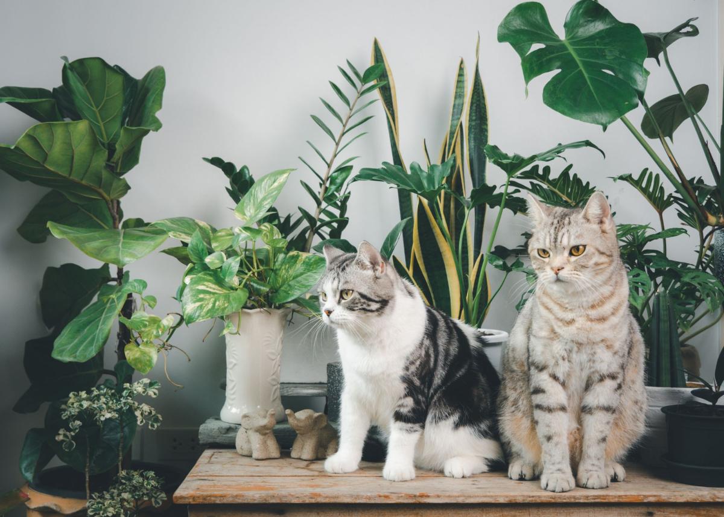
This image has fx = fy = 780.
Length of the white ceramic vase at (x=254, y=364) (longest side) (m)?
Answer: 0.19
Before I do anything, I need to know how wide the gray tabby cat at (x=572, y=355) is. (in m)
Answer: 0.18
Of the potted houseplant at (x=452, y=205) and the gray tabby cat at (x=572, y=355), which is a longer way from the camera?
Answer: potted houseplant
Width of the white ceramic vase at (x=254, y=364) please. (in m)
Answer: 0.09
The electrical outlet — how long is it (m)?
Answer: 0.10
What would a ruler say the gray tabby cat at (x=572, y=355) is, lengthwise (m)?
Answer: 0.40
